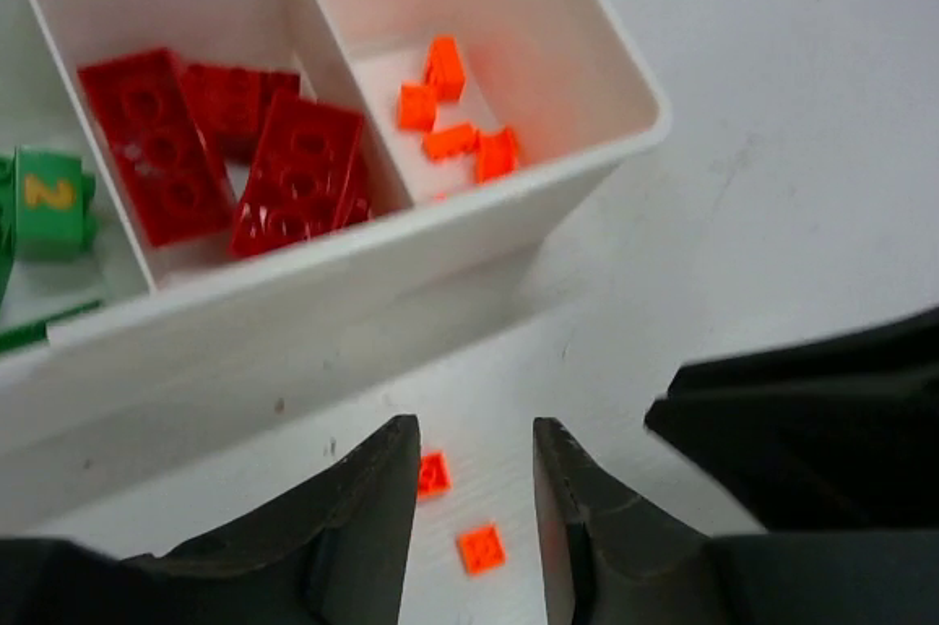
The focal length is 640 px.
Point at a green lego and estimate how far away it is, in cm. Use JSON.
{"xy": [52, 189], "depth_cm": 21.7}
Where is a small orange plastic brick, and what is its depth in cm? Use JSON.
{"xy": [481, 551], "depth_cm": 25.6}
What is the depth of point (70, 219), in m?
0.218
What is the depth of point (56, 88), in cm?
24.2
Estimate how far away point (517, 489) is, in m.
0.268
